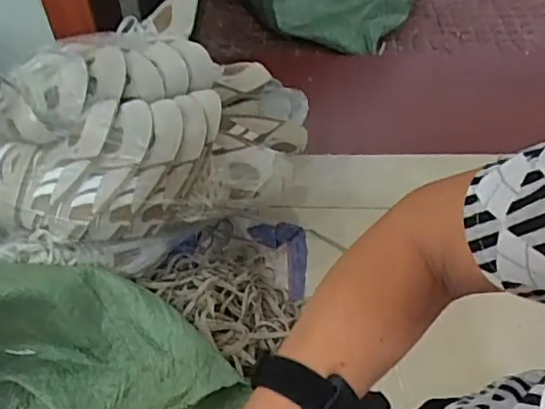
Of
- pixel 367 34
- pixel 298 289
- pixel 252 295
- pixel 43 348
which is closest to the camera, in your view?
pixel 43 348

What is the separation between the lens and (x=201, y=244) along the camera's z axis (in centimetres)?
103.0

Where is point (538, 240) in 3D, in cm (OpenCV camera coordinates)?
(12.5, 1.7, 27.4)

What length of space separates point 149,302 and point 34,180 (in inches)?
9.27

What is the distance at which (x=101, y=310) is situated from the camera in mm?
763

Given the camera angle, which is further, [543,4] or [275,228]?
[543,4]

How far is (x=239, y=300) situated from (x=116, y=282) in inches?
7.58

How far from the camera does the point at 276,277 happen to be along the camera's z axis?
0.979 metres

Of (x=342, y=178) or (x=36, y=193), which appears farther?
(x=342, y=178)

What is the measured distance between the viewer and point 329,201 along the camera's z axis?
1.103 metres

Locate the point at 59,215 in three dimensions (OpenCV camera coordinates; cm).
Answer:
(-29.5, 1.6, 78.6)

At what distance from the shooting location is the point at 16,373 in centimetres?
74.3

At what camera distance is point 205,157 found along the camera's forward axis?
0.819 metres

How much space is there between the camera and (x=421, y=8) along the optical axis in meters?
1.672

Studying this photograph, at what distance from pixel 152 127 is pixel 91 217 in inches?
6.05

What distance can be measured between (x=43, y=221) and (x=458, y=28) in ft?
4.290

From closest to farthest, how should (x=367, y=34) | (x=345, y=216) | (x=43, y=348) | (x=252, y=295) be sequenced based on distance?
(x=43, y=348) < (x=252, y=295) < (x=345, y=216) < (x=367, y=34)

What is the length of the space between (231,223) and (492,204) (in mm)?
752

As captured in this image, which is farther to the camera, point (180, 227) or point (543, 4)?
point (543, 4)

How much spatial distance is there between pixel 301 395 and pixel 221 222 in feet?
2.304

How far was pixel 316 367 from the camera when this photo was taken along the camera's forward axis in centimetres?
33.9

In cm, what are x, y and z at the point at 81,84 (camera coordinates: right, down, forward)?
(-26.1, -16.4, 78.4)

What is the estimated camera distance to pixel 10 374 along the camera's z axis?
2.440ft
